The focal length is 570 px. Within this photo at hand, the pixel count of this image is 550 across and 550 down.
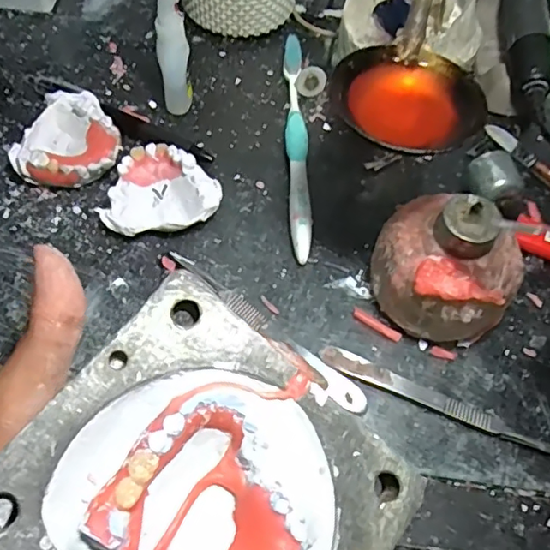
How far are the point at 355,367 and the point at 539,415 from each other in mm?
100

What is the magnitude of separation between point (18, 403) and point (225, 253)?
15.6 centimetres

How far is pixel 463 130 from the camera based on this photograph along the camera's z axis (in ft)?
0.85

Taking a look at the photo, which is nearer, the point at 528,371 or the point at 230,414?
the point at 230,414

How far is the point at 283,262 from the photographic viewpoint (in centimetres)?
33.5

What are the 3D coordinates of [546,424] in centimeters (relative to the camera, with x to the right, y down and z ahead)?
(14.2, 7.8, 29.5)

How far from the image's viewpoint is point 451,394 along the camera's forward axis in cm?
30.0

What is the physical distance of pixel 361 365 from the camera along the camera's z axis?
30.0cm

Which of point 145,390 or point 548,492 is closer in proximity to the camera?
point 145,390

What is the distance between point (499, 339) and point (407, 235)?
0.09m

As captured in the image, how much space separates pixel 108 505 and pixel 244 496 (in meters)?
0.05

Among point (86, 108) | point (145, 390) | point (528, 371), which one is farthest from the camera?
point (86, 108)

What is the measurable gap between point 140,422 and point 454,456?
0.17m

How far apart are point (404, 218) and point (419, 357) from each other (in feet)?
0.25

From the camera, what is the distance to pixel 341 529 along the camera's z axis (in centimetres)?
20.4

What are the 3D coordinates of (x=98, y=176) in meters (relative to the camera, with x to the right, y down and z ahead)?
(-0.107, -0.060, 0.345)

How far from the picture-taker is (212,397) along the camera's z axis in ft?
0.67

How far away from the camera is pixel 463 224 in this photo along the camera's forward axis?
0.27 metres

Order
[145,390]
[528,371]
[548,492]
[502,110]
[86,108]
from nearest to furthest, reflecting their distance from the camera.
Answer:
[145,390]
[548,492]
[528,371]
[86,108]
[502,110]

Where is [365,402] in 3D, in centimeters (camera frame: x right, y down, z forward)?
(4.7, 6.7, 29.6)

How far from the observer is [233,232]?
34.3 centimetres

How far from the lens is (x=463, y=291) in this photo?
0.27 metres

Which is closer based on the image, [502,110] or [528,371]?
[528,371]
